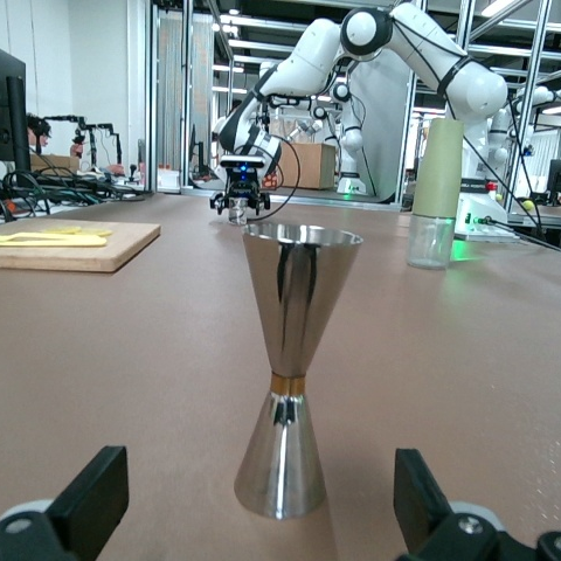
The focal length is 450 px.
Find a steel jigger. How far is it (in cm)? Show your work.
Position in the image: (290, 364)
Edge pixels: (277, 519), (302, 225)
Size in pixels = sqrt((302 - 277)^2 + (519 - 225)^2) = 295 px
Physical size: about 12.3 cm
Distance from the camera = focal length * physical size / size in pixels = 450 * 12.3 / 295 = 18.8 cm
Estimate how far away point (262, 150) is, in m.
1.055
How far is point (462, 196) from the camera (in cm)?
113.5
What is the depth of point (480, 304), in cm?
54.2
